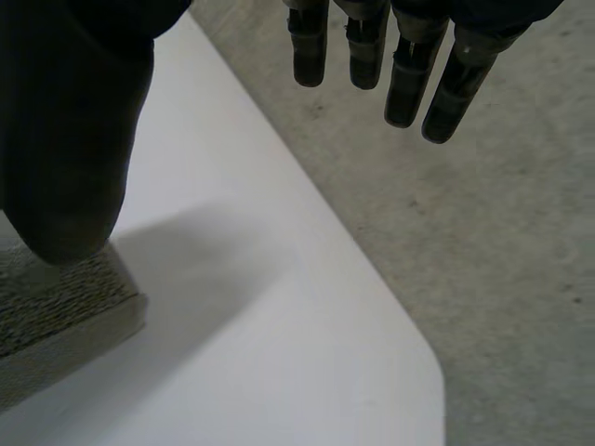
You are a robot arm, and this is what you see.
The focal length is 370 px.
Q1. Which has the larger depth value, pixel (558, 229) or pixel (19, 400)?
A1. pixel (558, 229)

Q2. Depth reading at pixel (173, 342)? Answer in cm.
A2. 21.9 centimetres

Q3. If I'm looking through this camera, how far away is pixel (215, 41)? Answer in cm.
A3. 59.7 centimetres

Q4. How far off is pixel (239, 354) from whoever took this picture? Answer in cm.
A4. 25.2 centimetres

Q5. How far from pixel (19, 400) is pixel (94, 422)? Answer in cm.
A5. 3.2 centimetres

